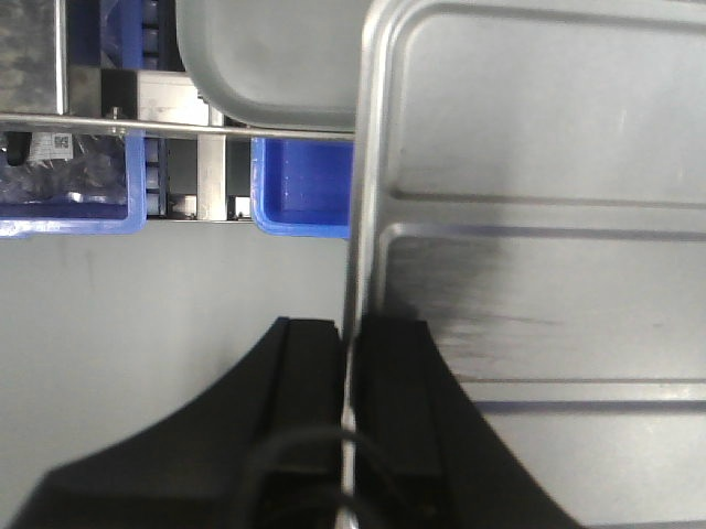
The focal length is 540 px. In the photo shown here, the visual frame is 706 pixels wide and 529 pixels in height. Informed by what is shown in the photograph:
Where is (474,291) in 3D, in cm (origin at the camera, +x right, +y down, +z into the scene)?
(3.1, 1.2, 12.8)

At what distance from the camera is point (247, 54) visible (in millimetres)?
251

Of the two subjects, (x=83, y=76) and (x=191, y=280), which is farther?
(x=191, y=280)

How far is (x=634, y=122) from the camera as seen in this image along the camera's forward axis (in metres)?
0.122

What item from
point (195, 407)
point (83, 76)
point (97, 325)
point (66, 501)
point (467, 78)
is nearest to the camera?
point (66, 501)

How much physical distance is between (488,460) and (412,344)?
3.4 cm

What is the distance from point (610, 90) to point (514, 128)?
0.074 ft

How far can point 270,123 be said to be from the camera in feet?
0.860

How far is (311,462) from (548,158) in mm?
86

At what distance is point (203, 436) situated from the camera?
0.232 ft

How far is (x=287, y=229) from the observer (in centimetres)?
70.1

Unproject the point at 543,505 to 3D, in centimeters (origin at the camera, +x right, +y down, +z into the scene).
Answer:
(2.3, 3.0, 6.3)

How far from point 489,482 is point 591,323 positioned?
0.081 m

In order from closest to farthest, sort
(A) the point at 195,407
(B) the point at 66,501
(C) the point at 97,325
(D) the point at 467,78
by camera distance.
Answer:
(B) the point at 66,501 → (A) the point at 195,407 → (D) the point at 467,78 → (C) the point at 97,325

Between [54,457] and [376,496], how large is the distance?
1.197 meters

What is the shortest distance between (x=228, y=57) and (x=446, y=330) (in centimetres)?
17.6

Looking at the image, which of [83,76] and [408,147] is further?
[83,76]

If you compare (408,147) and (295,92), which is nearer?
(408,147)

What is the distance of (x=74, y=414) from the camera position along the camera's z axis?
0.999m

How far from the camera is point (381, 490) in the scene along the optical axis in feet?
0.240

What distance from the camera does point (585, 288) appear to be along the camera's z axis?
132mm

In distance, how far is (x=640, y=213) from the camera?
128 millimetres

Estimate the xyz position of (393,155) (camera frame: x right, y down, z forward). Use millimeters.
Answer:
(11, -18, 117)
